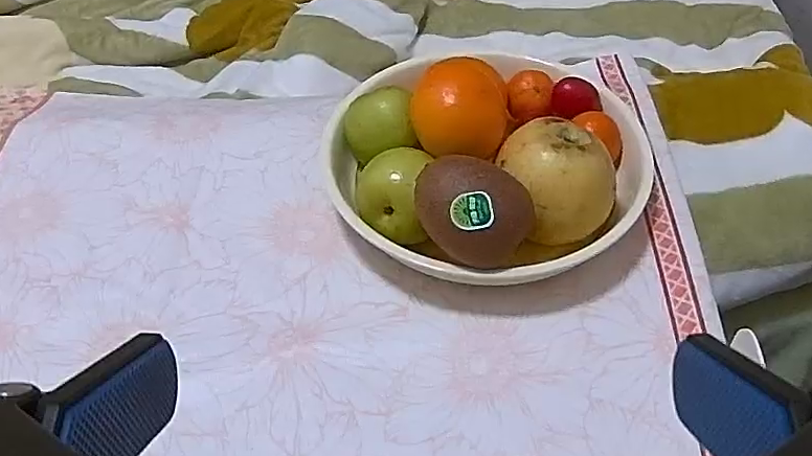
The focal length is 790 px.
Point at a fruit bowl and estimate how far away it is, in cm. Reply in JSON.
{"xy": [637, 153], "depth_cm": 46.5}
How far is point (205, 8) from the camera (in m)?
0.96
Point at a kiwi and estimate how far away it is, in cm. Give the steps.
Location: (474, 209)
Edge pixels: (421, 174), (520, 244)
Size in the image = √((520 - 421)² + (244 - 174)²) = 121 px
Actual size ≈ 6.1 cm
Depth = focal length × actual size / size in the image = 790 × 6.1 / 121 = 39.8 cm
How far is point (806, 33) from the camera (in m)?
1.16
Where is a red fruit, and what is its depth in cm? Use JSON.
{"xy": [573, 96], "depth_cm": 48.9}
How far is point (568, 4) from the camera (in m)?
0.98
